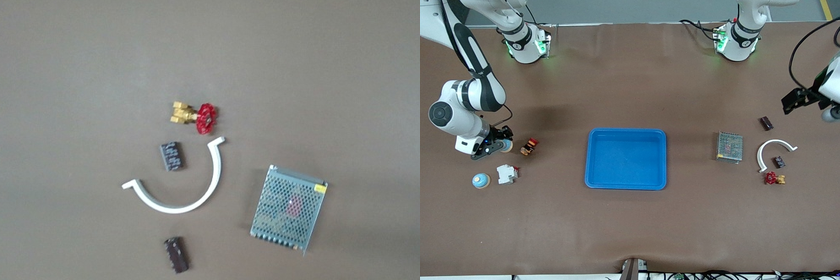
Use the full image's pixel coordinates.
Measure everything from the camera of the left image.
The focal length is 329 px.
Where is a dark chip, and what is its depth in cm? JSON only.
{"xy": [172, 155], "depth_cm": 56.1}
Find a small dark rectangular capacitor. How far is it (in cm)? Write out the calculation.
Pixel: (176, 256)
Endpoints: (172, 237), (182, 272)
Size in pixels = sqrt((182 - 172)^2 + (272 - 237)^2) = 36 px
Actual size: about 6.7 cm
Depth = focal length * actual size / size in pixels = 329 * 6.7 / 36 = 61.2 cm
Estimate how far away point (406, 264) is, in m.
0.577
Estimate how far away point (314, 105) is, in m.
0.549
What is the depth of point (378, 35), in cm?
52.3
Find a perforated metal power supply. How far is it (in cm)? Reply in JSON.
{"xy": [288, 207], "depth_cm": 54.5}
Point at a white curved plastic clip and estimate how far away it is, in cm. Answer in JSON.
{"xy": [188, 205], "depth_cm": 59.6}
